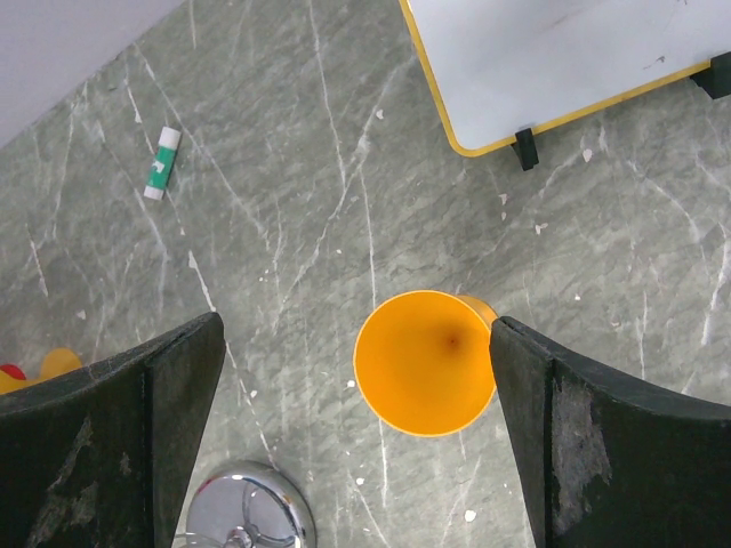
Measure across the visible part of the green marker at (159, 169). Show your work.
Real span ≈ 8.0 cm
Edges: (152, 197), (172, 129)
Apparent span = √((172 − 152)² + (197 − 129)²) = 71 px
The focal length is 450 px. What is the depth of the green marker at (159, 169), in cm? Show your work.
Distance = focal length × real span / apparent span = 450 × 8.0 / 71 = 50.7 cm
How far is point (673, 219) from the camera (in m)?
0.361
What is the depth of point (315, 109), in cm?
46.4
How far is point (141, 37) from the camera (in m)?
0.539
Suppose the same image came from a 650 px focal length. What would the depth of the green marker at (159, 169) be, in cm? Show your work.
Distance = focal length × real span / apparent span = 650 × 8.0 / 71 = 73.2 cm
